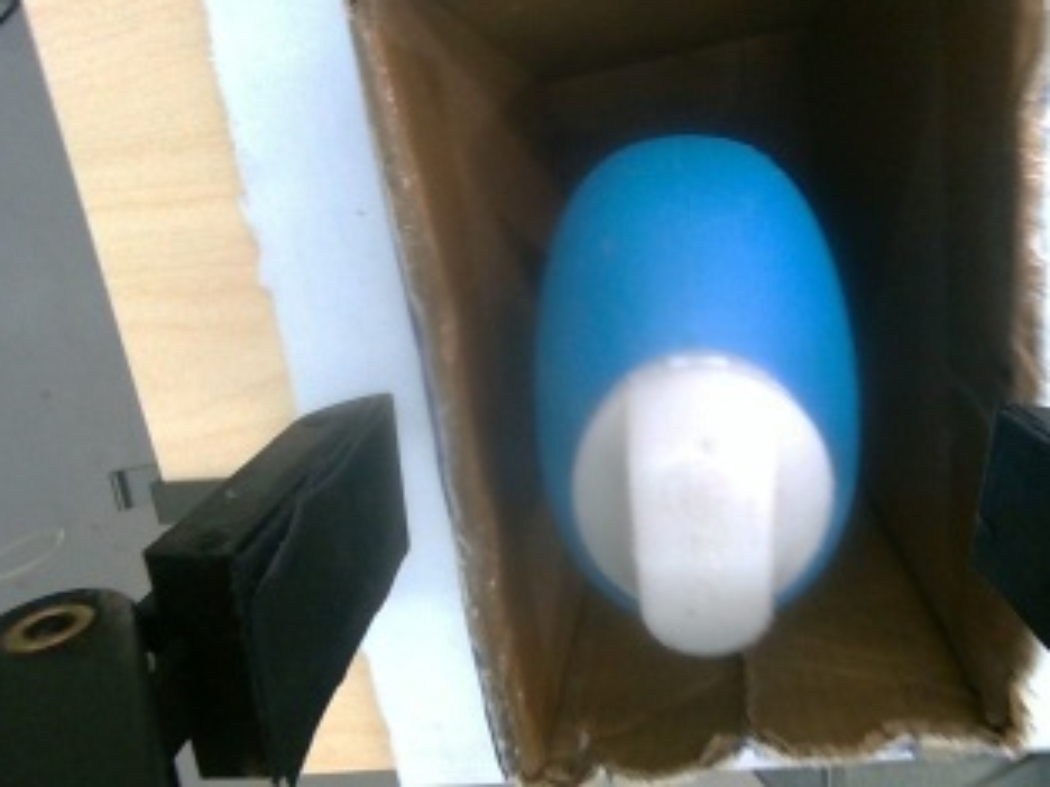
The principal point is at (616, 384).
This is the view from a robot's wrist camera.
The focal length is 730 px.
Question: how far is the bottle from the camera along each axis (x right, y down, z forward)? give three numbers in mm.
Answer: 10, -1, 91

